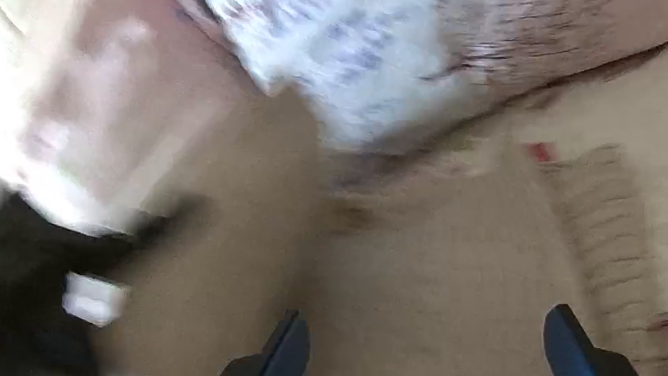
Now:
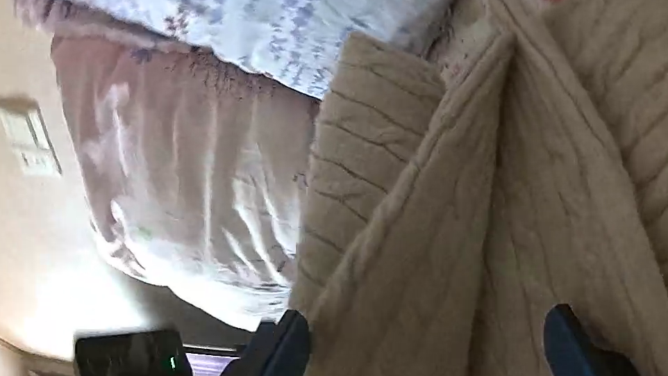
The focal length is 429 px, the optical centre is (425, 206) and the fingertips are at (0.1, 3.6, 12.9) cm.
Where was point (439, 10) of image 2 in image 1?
[442, 129]
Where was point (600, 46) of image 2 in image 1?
[575, 193]
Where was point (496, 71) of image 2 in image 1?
[485, 187]
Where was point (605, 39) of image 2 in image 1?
[580, 190]
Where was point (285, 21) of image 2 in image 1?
[327, 70]
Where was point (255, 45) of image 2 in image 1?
[288, 73]
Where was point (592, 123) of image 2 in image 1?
[559, 233]
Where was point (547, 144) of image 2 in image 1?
[518, 239]
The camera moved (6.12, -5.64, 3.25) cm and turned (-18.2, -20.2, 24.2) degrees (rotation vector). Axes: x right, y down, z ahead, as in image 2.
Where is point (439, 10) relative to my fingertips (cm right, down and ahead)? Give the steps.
Same point in image 1: (442, 129)
Lens distortion: significant, but it mostly cancels in the depth
With the camera's turn undone = (442, 129) rotated by (18.2, 20.2, -24.2) degrees = (537, -70)
Parallax in x = 537 − 439 = 98 px
Pixels from centre = 537 − 425 = 112 px
Depth = (focal length × move right − pixels from centre × move ahead) / parallax = (429 × 6.12 − 112 × 3.25) / 98 = (2625.48 − 364) / 98 = 2261.48 / 98 = 23.1 cm
Right of the camera ≈ 0.8 cm
Down from the camera ≈ -11.4 cm
Offset = (right, down, depth) − fingertips = (0.8, -11.4, 23.1) − (0.1, 3.6, 12.9) = (0.7, -15.0, 10.2) cm
Is that point where the fingertips would close? no
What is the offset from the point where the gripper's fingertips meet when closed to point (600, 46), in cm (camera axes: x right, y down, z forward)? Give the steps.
Same point in image 1: (575, 193)
Lens distortion: significant, but it mostly cancels in the depth
With the camera's turn undone = (575, 193) rotated by (18.2, 20.2, -24.2) degrees = (741, -89)
Parallax in x = 741 − 600 = 141 px
Pixels from centre = 741 − 425 = 316 px
Depth = (focal length × move right − pixels from centre × move ahead) / parallax = (429 × 6.12 − 316 × 3.25) / 141 = (2625.48 − 1027) / 141 = 1598.48 / 141 = 11.3 cm
Right of the camera ≈ 5.2 cm
Down from the camera ≈ -4.7 cm
Offset = (right, down, depth) − fingertips = (5.2, -4.7, 11.3) − (0.1, 3.6, 12.9) = (5.1, -8.3, -1.6) cm
Is that point where the fingertips would close? no
